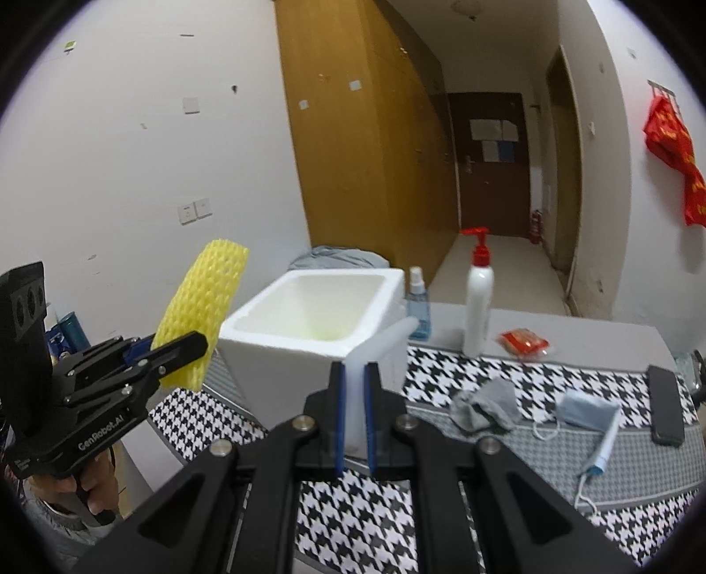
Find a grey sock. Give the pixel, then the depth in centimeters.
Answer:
[483, 406], 26.8 centimeters

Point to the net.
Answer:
[203,305]

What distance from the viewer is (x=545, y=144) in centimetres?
212.6

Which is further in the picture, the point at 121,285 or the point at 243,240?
the point at 243,240

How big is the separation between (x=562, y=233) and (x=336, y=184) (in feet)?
7.300

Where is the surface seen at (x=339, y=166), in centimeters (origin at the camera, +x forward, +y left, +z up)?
(140.7, 8.1, 76.0)

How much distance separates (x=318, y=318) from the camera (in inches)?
15.52

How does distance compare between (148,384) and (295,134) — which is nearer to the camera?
(148,384)

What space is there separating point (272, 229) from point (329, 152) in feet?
1.825

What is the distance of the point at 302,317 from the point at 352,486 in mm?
245

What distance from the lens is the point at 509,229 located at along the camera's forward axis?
10.571ft

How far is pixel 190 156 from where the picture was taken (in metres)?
0.926

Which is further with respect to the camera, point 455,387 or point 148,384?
point 455,387

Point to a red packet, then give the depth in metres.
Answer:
(525, 342), 0.363 metres

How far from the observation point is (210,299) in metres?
0.166

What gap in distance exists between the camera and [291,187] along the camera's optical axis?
1.531 meters

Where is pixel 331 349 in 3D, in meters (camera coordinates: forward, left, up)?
(0.209, 0.018, -0.038)

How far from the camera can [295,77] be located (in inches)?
47.54

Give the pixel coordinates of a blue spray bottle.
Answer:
(417, 309)

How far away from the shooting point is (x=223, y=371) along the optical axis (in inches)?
17.91

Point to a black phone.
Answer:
[664, 411]

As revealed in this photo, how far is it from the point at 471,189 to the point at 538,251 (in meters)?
1.260

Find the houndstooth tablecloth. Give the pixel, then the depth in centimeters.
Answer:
[375, 521], 20.1 centimeters
